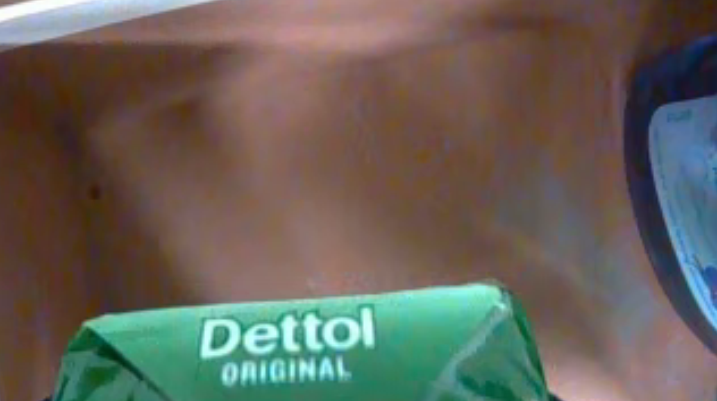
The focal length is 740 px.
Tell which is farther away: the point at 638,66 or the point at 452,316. the point at 638,66
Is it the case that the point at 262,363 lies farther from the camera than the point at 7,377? no
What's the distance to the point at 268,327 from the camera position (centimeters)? 8.3 centimetres
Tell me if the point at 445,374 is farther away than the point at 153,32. no
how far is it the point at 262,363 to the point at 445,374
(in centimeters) 1.9 centimetres
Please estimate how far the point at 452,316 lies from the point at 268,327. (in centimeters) 2.1 centimetres
